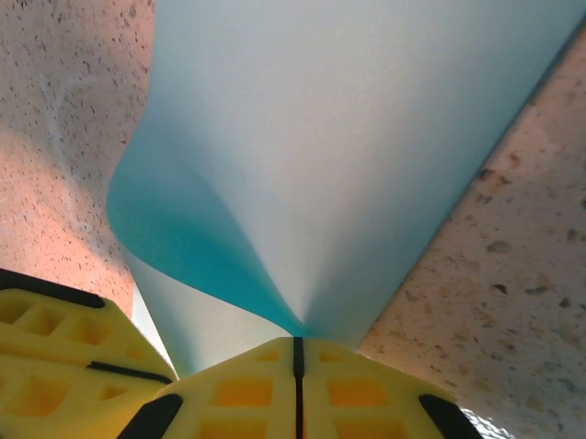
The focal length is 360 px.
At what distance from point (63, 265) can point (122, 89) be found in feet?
0.484

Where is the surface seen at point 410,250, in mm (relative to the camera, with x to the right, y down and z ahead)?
(25, 7, 75)

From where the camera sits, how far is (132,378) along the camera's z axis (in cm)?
9.2

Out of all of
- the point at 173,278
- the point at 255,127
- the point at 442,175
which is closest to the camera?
the point at 442,175

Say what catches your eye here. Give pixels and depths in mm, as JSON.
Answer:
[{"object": "sheet", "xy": [348, 136], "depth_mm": 76}, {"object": "table", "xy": [513, 275], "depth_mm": 64}]

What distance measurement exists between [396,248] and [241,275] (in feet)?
0.176

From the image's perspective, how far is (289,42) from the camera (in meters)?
0.078

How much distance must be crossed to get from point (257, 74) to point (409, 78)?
1.47 inches

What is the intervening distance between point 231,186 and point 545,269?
76mm

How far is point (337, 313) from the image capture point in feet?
0.304

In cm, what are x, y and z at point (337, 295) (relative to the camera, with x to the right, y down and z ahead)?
(1.1, 1.9, 9.1)

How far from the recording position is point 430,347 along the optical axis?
0.079m

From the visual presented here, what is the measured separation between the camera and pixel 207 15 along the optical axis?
89 mm

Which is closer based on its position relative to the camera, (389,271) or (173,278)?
(389,271)

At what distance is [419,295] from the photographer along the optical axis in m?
0.077

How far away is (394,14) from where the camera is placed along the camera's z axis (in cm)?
6.4

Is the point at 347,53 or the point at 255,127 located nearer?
the point at 347,53

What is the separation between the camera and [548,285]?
2.42 inches
